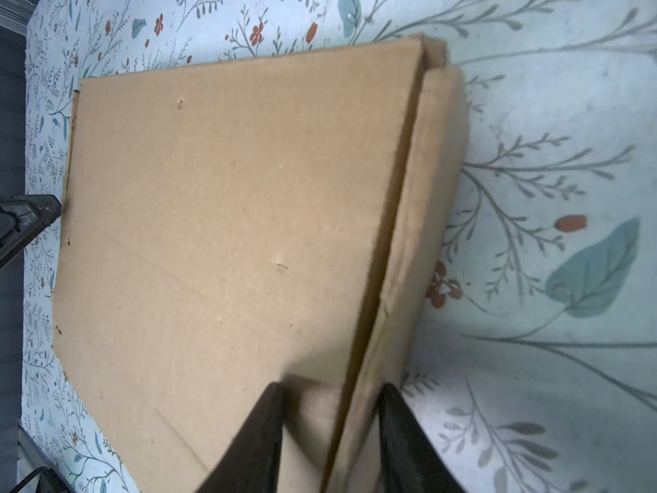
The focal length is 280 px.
Question: is point (94,313) nearer to camera compared to point (150,367)
Answer yes or no.
Answer: No.

Question: Which lies at a shorter distance from the camera: point (254,196) or point (168,386)?
Answer: Point (254,196).

Question: Where along the depth axis is point (97,422), counting from the camera (inches)? Round it. Don't use digits.
Answer: Eight inches.

